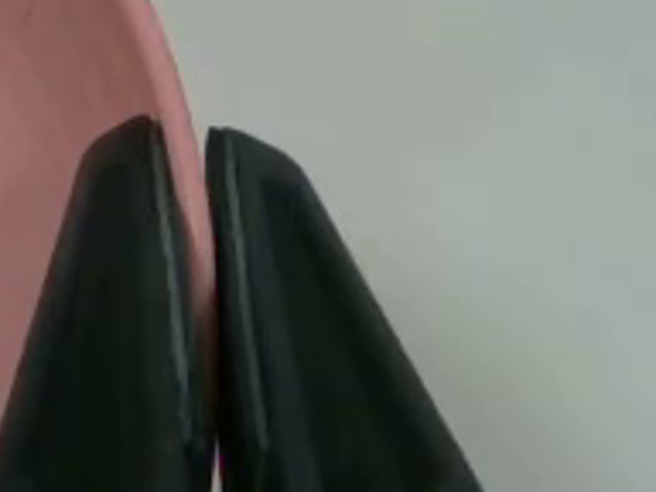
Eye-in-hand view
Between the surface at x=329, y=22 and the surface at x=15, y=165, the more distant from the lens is the surface at x=329, y=22.
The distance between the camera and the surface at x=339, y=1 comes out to 396 mm.
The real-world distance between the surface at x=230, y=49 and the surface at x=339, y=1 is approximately 42 mm.
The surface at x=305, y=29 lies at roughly 393 mm from the camera.
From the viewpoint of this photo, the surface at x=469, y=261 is 373 mm away.
